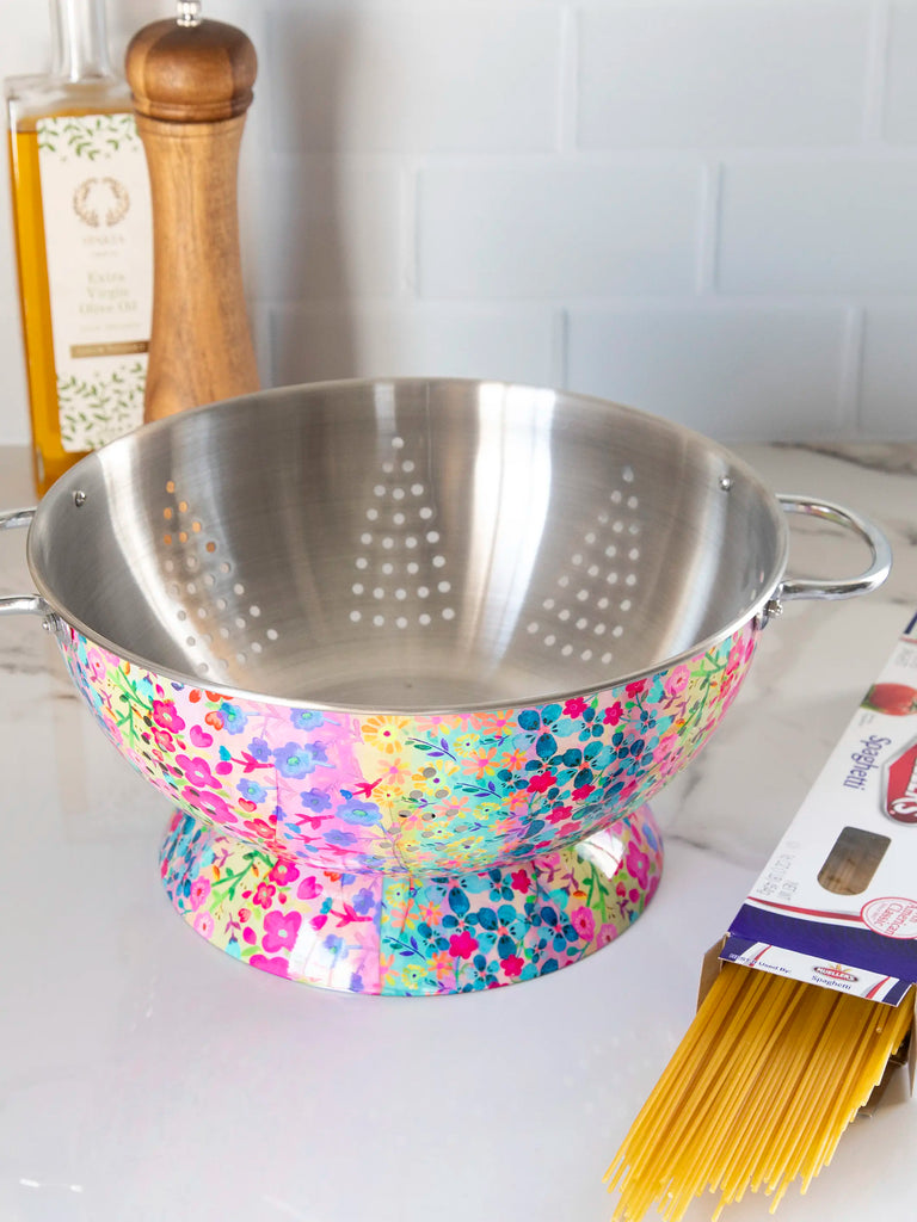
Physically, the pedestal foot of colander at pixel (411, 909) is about 15.7 cm in length.
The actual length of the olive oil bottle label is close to 14.7 cm.
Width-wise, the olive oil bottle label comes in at 4.6 cm.
